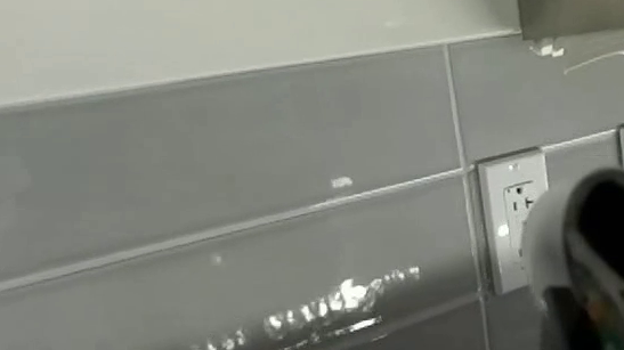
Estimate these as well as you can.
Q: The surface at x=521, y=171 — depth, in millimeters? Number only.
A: 687
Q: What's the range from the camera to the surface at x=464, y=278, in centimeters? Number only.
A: 66.8
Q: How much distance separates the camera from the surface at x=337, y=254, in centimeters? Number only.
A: 61.6
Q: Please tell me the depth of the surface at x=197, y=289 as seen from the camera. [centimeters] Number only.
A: 57.0
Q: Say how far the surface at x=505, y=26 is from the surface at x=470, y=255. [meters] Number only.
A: 0.187
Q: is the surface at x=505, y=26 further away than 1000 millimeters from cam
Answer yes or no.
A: no
